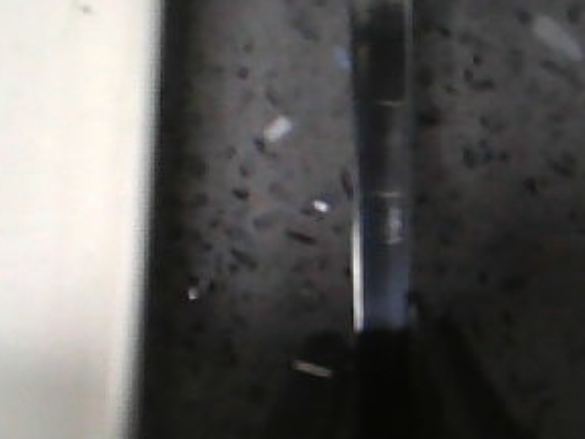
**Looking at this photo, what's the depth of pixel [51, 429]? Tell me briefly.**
About 0.136 m.

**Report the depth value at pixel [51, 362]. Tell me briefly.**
Around 0.134 m.

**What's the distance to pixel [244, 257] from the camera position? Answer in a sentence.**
It's roughly 0.132 m from the lens.

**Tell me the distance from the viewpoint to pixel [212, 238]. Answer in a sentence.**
It's 0.132 m away.

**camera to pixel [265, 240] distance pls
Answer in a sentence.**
It's roughly 0.132 m from the lens.

